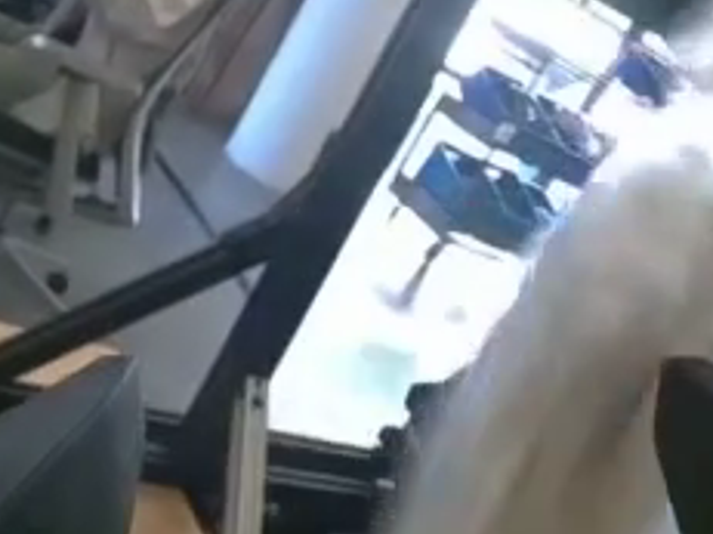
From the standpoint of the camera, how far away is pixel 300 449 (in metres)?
0.87

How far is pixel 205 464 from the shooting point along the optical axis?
0.76 m

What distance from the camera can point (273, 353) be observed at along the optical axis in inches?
29.00

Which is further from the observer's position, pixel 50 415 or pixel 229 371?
pixel 229 371

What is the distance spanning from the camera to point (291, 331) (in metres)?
0.73

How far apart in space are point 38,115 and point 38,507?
229.5 cm

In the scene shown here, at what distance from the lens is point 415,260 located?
4.51 meters

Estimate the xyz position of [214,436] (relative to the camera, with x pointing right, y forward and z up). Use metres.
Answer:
(-0.107, 0.751, -0.126)

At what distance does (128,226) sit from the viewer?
258.0 centimetres

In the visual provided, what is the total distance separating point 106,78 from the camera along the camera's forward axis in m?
2.17

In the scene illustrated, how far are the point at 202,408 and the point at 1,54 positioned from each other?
1.61 m

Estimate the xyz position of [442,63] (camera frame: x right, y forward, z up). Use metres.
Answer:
(0.058, 0.674, 0.138)

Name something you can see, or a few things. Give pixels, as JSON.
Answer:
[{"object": "slack slant", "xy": [689, 192]}]

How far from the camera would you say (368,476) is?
884 millimetres

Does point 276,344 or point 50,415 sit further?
point 276,344

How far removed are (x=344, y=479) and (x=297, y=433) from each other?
0.204 feet
